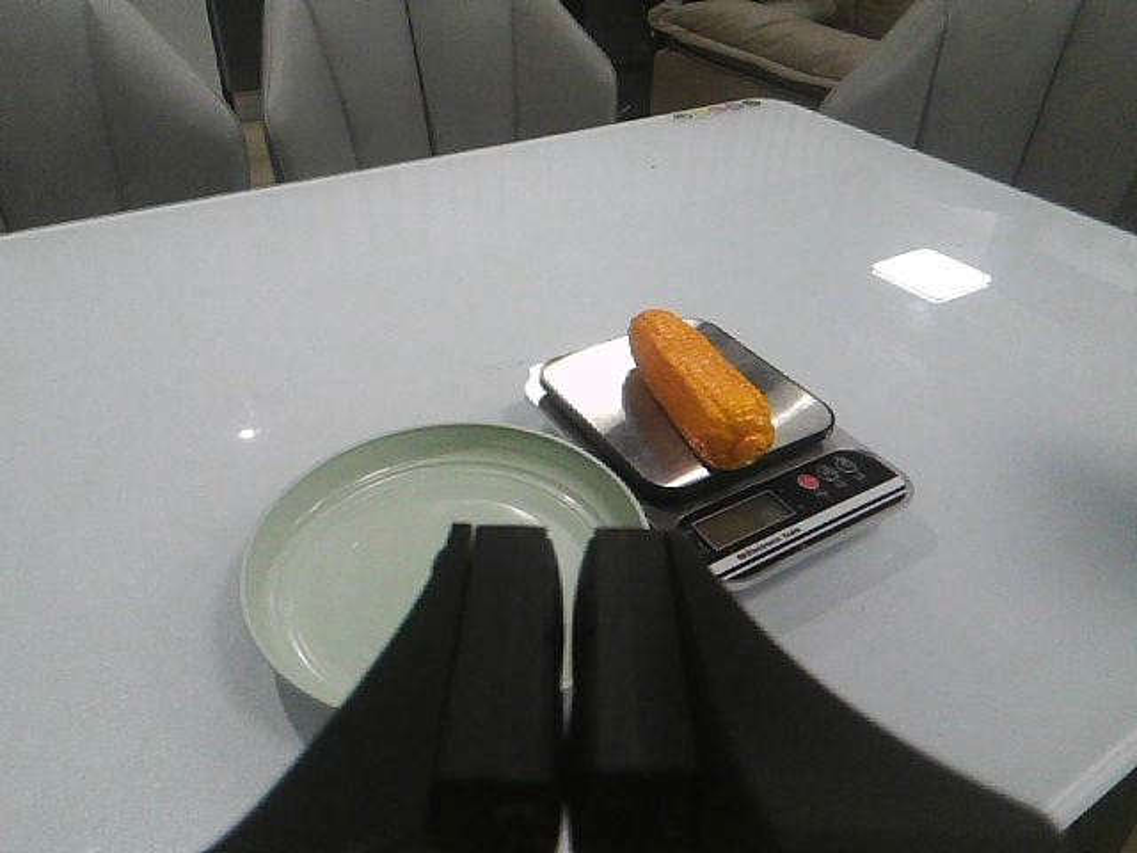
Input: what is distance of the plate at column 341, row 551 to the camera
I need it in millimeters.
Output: 446 mm.
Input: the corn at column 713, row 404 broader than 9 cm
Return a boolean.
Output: False
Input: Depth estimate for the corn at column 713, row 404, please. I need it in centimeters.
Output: Its depth is about 45.3 cm.
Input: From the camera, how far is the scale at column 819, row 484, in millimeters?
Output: Close to 481 mm.
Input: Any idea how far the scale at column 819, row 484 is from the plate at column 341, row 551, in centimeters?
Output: It's about 25.8 cm.
